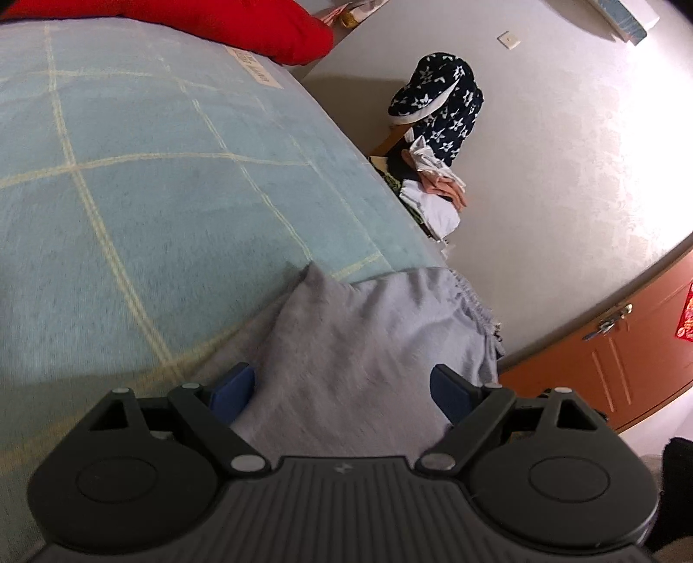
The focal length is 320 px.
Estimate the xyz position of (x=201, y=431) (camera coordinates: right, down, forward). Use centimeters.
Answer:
(-3.6, 3.5, 7.1)

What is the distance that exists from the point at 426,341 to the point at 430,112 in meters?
1.042

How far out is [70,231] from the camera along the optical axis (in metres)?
0.113

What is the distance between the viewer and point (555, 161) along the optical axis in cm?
114.8

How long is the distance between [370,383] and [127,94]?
0.300 m

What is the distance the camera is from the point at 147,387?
0.110 meters

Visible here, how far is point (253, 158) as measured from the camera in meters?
0.272

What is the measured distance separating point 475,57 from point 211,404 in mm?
1719

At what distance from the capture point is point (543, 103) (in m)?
1.083

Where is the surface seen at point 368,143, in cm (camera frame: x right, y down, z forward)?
(13.3, -75.9, 150.6)

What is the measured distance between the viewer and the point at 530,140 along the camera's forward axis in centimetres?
117.2

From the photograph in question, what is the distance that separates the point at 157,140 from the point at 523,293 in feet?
5.235

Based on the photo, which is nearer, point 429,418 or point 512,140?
point 429,418

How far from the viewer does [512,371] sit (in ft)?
4.718

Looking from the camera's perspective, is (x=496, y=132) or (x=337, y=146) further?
(x=496, y=132)

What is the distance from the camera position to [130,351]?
0.372 feet

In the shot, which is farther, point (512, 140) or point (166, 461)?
point (512, 140)

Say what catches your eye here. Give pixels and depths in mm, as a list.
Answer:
- label [254,66]: 447 mm
- bed blanket [129,173]: 158 mm
